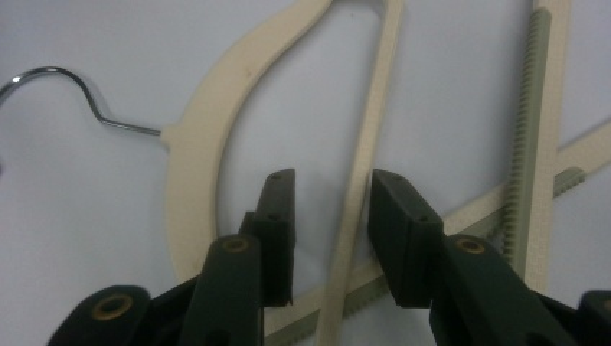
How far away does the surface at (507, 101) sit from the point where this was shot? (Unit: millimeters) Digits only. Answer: 117
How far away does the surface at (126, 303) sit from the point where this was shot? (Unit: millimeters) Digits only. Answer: 56
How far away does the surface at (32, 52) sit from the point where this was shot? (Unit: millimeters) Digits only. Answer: 133
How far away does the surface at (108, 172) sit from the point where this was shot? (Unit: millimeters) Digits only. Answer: 121
